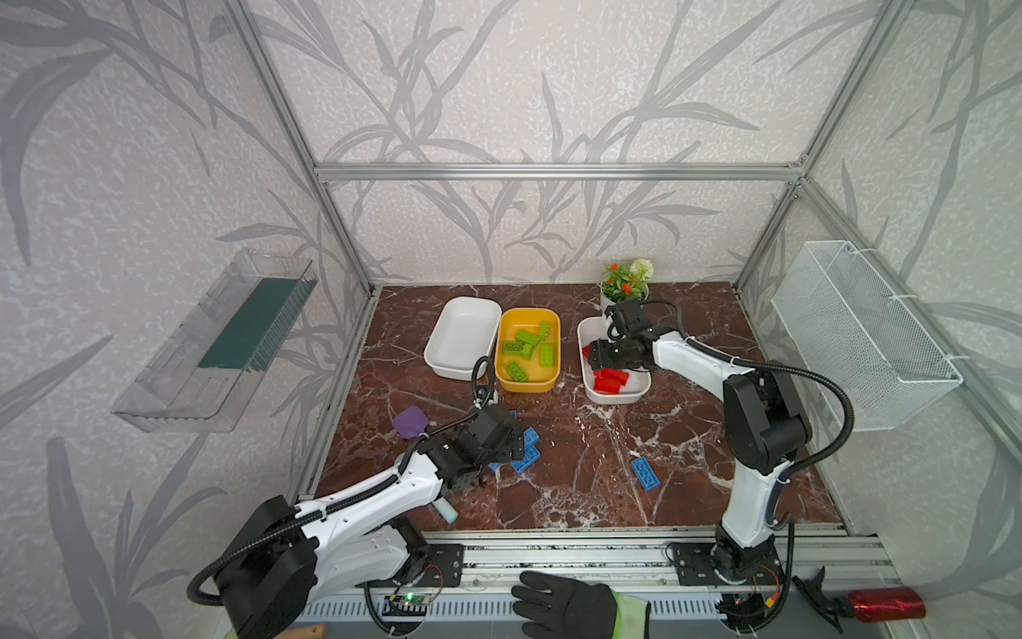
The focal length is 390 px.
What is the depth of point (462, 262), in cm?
120.7
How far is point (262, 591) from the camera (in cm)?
40.1
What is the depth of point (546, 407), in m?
0.969
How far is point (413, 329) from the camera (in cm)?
112.8
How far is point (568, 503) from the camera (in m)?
0.827
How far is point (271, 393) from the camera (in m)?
0.844
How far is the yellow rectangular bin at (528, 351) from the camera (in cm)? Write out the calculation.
Opposite edges: (496, 351), (561, 351)
Real size ≈ 17.4 cm
Apparent size = 561 - 496 = 65 px
Depth = focal length × real size / apparent size = 390 × 17.4 / 65 = 104.4 cm
